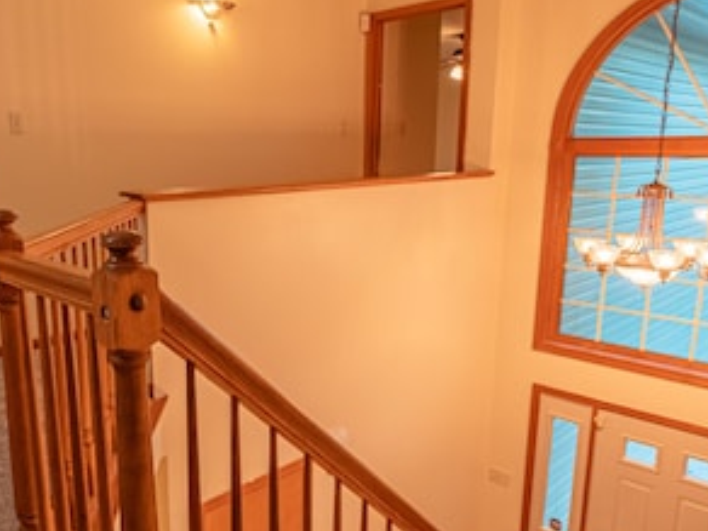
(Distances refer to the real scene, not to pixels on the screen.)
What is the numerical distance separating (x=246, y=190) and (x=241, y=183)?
1.51 m

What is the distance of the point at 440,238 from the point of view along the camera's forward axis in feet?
15.7

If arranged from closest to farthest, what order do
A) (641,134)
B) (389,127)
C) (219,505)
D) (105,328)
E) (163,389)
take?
(105,328)
(163,389)
(219,505)
(641,134)
(389,127)

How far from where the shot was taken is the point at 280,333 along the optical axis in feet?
12.1

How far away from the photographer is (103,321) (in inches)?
39.8

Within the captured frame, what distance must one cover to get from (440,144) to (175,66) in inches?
148

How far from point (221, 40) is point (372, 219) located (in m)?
1.65

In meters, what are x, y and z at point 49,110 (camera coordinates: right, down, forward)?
(-1.73, -0.88, 3.51)

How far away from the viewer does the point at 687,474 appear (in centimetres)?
492

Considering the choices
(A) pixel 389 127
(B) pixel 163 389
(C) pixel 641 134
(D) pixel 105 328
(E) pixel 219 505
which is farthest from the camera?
(A) pixel 389 127

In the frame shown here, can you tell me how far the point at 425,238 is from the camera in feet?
15.3

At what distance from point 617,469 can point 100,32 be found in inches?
183

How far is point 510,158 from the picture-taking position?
5.32 m

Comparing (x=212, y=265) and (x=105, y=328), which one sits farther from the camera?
(x=212, y=265)

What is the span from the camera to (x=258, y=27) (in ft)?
15.6

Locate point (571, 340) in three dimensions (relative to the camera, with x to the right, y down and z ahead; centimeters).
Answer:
(157, 58, 532)

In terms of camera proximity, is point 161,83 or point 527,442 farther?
point 527,442

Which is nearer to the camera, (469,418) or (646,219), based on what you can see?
(646,219)

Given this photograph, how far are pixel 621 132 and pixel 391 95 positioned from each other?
1.92 meters

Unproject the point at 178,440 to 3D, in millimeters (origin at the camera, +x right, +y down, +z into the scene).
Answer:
(-912, 893, 3222)

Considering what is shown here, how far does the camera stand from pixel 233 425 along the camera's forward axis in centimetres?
122

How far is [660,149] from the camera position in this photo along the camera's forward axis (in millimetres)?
4704

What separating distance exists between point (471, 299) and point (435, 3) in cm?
225
